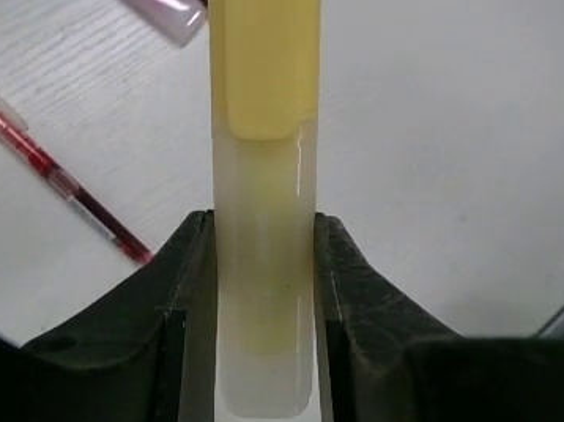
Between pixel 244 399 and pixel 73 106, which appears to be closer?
pixel 244 399

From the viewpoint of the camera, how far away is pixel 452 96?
0.377m

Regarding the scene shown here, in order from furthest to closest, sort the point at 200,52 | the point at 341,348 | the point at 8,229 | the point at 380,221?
the point at 380,221 > the point at 200,52 > the point at 8,229 > the point at 341,348

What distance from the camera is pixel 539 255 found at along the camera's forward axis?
1.266ft

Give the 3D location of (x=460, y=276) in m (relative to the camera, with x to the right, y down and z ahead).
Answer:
(0.107, 0.038, 0.368)

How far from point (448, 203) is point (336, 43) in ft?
0.385

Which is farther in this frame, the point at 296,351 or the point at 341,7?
the point at 341,7

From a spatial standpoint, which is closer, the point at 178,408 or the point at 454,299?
the point at 178,408

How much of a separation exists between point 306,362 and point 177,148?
183 millimetres

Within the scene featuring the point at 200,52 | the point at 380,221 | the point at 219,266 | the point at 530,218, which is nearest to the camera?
the point at 219,266

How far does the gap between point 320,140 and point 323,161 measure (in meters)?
0.012

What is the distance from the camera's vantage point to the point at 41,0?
1.020 ft

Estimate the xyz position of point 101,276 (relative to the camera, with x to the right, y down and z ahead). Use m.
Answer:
(-0.089, 0.032, 0.310)

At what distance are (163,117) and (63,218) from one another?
71mm

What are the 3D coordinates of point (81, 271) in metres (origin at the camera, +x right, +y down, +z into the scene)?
(-0.098, 0.029, 0.308)

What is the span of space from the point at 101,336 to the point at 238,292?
80mm

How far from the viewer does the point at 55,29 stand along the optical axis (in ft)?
1.023

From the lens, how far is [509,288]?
37.7 centimetres

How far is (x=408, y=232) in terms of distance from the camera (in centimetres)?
36.1

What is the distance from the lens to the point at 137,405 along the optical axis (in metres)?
0.067

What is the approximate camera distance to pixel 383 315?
0.086 meters

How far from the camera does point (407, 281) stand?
358 mm

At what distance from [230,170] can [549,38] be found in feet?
1.115
